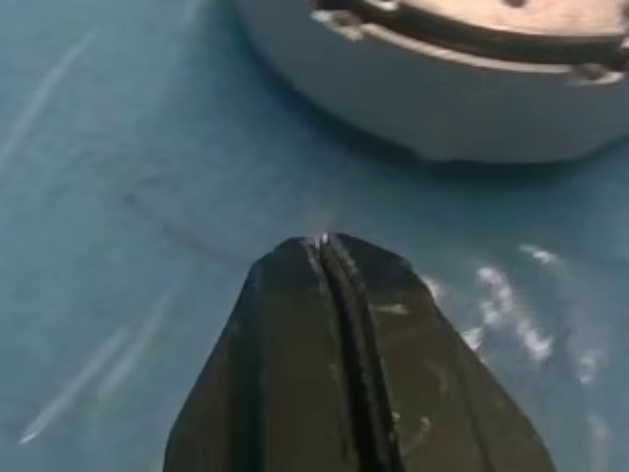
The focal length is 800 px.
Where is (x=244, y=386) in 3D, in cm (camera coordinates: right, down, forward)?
(-0.6, 1.3, 7.0)

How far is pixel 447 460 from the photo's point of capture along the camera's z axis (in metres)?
0.06

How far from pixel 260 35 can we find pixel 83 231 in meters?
0.04

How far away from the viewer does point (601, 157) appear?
13.8 cm

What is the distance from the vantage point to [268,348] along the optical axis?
0.07 metres

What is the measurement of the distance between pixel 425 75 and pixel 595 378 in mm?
51

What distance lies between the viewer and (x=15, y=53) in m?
0.15

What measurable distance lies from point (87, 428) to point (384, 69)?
6.9 cm

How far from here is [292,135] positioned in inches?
5.51

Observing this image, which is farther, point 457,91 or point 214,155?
point 214,155

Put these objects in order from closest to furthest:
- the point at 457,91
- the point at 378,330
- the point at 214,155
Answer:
the point at 378,330
the point at 457,91
the point at 214,155

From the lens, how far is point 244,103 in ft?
0.47

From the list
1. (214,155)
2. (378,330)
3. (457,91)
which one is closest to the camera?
(378,330)

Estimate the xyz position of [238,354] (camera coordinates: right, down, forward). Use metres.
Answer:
(-0.007, 0.011, 0.075)

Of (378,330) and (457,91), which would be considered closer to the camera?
(378,330)

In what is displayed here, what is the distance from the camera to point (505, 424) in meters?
0.07

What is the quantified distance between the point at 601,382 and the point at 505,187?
34 millimetres

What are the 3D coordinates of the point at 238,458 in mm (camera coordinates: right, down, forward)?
(-6, 18, 65)

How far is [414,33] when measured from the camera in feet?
0.36

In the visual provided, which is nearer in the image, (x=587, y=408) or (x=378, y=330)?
(x=378, y=330)

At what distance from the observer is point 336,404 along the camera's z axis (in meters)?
0.07
